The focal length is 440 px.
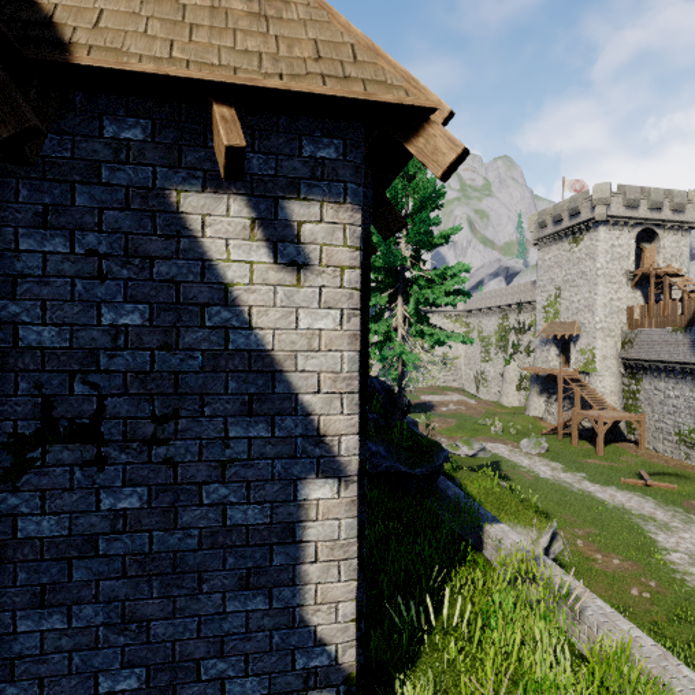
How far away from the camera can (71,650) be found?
11.6ft

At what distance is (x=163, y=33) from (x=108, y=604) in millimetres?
4549

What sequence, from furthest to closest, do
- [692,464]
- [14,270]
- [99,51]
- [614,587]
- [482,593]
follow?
[692,464] > [614,587] > [482,593] > [14,270] > [99,51]

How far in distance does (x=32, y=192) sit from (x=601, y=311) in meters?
44.9

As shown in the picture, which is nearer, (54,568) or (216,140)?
(216,140)

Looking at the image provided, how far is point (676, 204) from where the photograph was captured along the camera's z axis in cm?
4022

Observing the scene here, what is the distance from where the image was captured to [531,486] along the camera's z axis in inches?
1094

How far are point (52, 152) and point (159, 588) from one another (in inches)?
142

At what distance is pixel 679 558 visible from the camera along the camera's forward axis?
18.6 metres

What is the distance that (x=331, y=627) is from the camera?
3.92 metres

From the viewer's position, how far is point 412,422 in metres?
15.8

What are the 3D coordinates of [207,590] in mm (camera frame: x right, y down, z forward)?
(-1184, 2052, 3720)

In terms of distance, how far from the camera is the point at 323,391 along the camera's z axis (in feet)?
12.7

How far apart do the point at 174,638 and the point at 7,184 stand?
3884 millimetres

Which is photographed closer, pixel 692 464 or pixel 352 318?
pixel 352 318

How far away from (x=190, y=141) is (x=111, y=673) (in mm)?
4409

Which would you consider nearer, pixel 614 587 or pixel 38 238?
pixel 38 238

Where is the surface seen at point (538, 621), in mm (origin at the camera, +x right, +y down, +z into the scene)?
(2664, 3825, 6092)

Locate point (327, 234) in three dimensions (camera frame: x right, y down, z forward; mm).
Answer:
(-173, -992, 3844)

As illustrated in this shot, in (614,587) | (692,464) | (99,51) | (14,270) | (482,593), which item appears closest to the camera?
(99,51)

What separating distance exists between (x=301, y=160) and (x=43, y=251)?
2.19 meters

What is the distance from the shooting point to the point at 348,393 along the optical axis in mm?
3910

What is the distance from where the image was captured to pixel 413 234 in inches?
544
